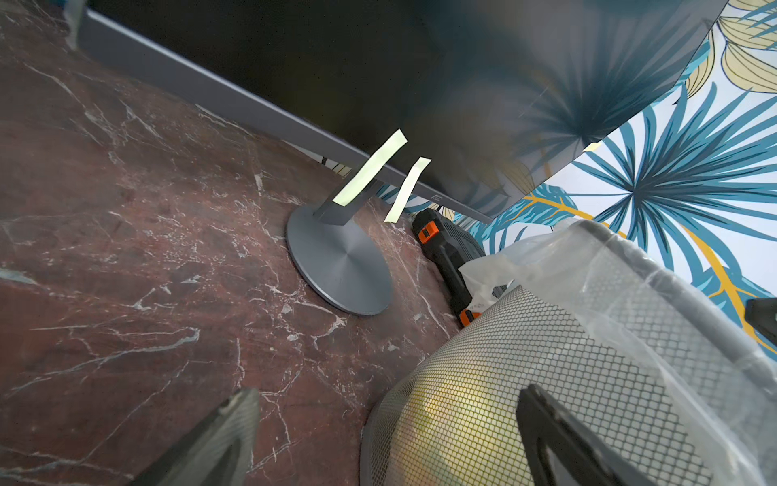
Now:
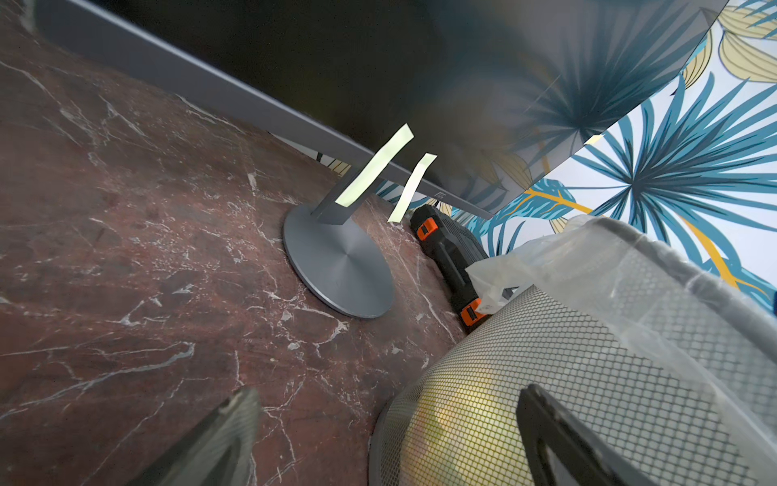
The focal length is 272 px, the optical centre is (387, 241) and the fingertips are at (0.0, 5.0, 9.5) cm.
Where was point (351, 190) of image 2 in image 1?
[347, 190]
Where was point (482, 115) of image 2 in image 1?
[483, 122]
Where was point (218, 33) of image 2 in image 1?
[229, 48]
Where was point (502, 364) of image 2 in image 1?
[486, 356]
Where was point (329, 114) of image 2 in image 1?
[327, 119]
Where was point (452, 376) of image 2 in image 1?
[442, 369]
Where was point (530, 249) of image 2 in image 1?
[517, 249]
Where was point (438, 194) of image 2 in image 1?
[435, 197]
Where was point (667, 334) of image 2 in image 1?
[630, 325]
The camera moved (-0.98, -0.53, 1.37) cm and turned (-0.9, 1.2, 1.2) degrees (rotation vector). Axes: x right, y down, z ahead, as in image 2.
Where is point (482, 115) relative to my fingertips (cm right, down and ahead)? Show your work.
Match in image 1: (483, 122)
Lens distortion: small
Without the rotation = (483, 122) rotated by (0.9, -1.2, -1.2) degrees = (475, 116)
Parallax in x = 475 - 482 = -7 px, too small to triangulate
Depth by eye ~ 23.8 cm
Right of the camera ~ 8.3 cm
Down from the camera ~ -10.3 cm
From the fingertips = (right, down, depth) - fingertips = (8.3, -10.3, 23.8) - (0.0, 5.0, 9.5) = (8.3, -15.3, 14.3) cm
Between the fingers? no
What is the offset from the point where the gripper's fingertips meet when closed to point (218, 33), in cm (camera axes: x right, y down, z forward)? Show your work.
Match in image 1: (229, 48)
Lens distortion: small, but non-square pixels can throw off triangulation
Depth by eye ~ 10.1 cm
Right of the camera ~ -6.3 cm
Down from the camera ~ -7.3 cm
From the fingertips = (right, down, depth) - fingertips = (-6.3, -7.3, 10.1) - (0.0, 5.0, 9.5) = (-6.3, -12.3, 0.6) cm
Between the fingers? no
